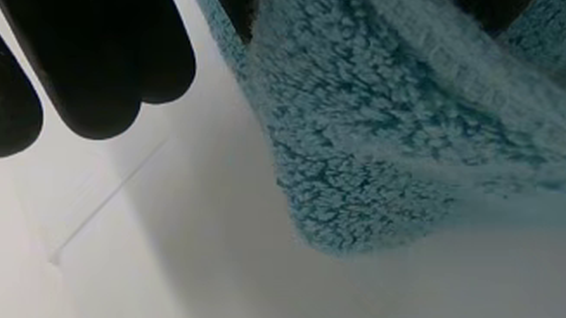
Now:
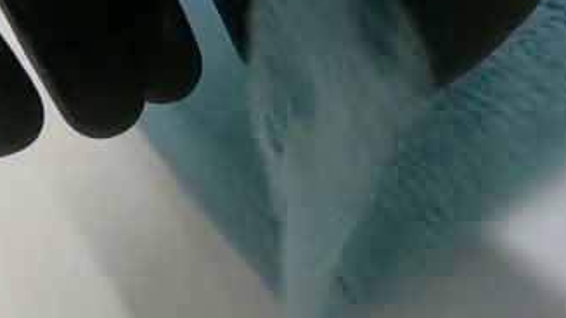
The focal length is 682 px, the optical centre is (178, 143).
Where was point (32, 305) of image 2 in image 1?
[203, 140]
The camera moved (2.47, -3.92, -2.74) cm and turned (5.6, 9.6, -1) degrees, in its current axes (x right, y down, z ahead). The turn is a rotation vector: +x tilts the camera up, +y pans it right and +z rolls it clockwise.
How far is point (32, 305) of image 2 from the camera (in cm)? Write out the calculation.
Same point in image 1: (203, 140)
Lens distortion: small
Corrected for the turn = (203, 140) rotated by (-5.6, -9.6, 1) degrees = (87, 207)
Shift in y = 207 − 305 = -98 px
Pixels from centre = 207 − 143 = 64 px
Depth = (focal length × move down − pixels from centre × move ahead) / shift = (682 × (-3.92) − 64 × (-2.74)) / (-98) = (-2673.44 − (-175.36)) / (-98) = -2498.08 / (-98) = 25.5 cm
